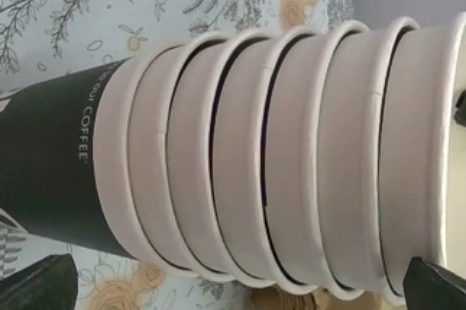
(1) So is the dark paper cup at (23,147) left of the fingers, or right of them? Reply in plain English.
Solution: Should be left.
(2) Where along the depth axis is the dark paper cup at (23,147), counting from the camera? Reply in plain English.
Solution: Roughly 21.2 cm from the viewpoint.
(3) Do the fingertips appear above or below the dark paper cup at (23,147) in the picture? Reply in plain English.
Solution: The fingertips appear below the dark paper cup at (23,147) in the picture.
